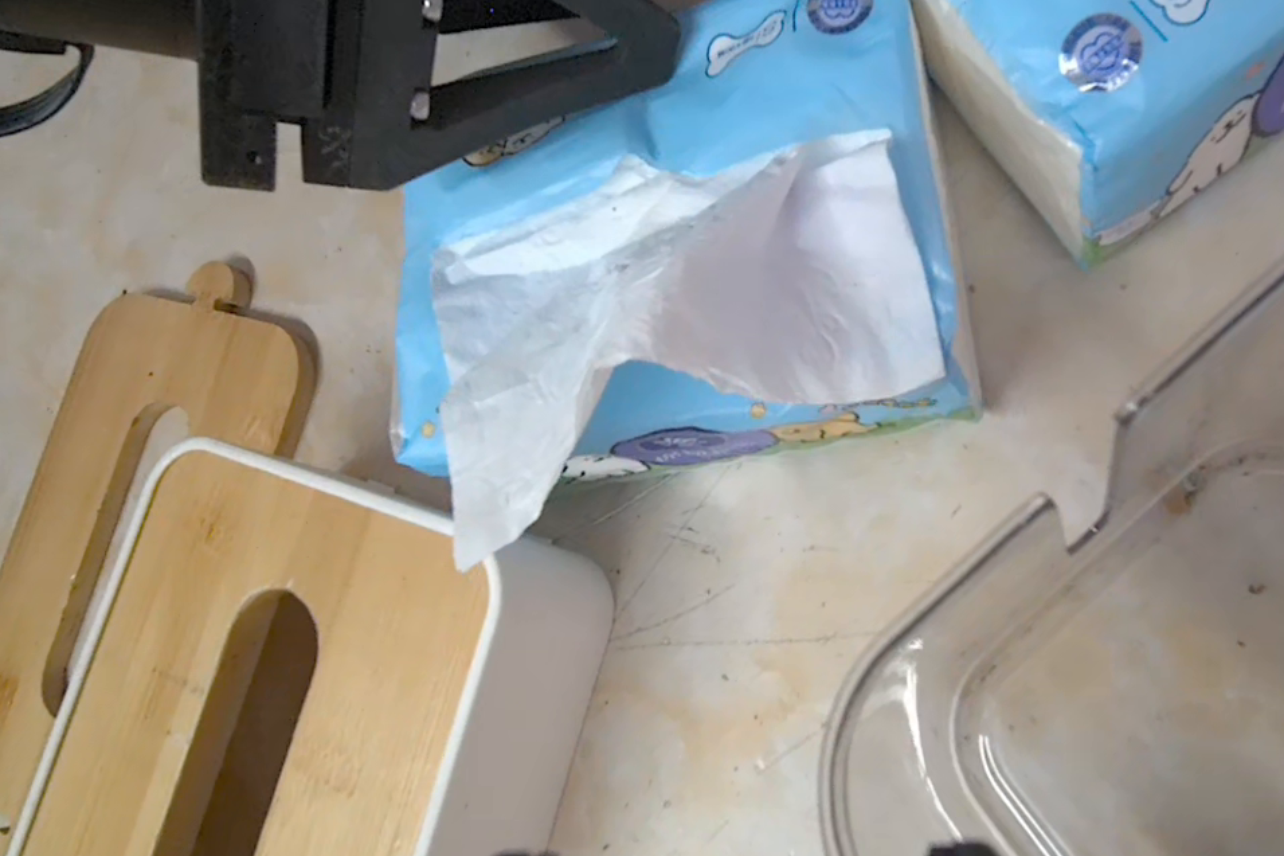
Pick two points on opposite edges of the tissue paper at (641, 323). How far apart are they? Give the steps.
True span: about 11.0 cm
Edges: (440, 405), (905, 217)
Span in pixels = sqrt((905 - 440)^2 + (405 - 217)^2) = 502 px
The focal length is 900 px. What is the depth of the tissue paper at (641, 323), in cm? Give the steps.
Depth = focal length * true span / span in pixels = 900 * 11.0 / 502 = 19.7 cm
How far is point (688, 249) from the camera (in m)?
0.18
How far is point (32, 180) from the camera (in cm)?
39.0
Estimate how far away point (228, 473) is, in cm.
23.7
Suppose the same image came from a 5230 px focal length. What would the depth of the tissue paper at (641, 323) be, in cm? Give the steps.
Depth = focal length * true span / span in pixels = 5230 * 11.0 / 502 = 114.6 cm
